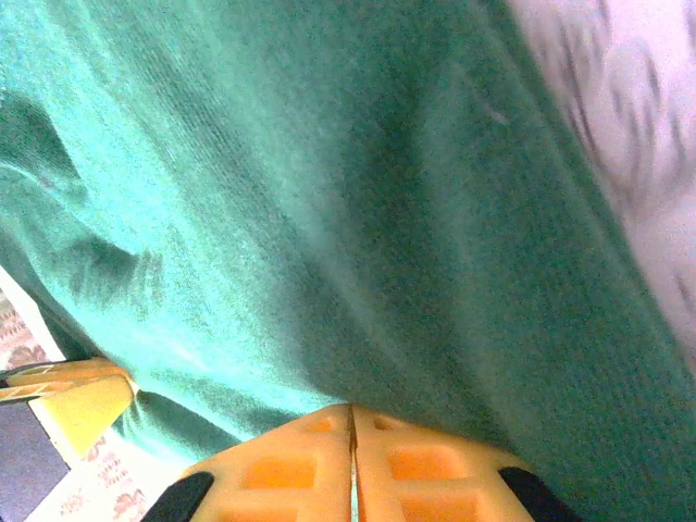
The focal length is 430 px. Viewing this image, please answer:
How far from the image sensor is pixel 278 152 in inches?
3.09

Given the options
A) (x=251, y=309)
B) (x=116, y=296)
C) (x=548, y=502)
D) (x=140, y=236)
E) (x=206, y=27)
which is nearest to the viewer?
(x=548, y=502)

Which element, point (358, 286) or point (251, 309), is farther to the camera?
point (251, 309)

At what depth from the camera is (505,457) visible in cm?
6.6

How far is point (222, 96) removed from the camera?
8.2 cm

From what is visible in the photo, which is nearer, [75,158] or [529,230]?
[529,230]

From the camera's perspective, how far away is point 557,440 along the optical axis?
6.6cm

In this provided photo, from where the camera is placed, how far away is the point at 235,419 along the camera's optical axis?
0.135 metres

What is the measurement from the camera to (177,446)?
190mm

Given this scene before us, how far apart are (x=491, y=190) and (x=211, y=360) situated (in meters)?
0.101

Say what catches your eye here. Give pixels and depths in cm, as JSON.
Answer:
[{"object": "green cloth", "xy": [327, 216], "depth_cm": 7.9}]

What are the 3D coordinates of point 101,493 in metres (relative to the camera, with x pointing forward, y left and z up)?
(0.661, 0.393, -0.366)

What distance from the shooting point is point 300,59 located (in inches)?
2.65

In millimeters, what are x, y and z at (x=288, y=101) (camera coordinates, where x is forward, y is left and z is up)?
(72, 11, 27)

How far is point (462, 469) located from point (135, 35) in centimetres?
10.8

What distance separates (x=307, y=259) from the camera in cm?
8.8

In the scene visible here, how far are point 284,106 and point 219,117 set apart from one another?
0.066ft

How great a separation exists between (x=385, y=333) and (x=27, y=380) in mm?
217
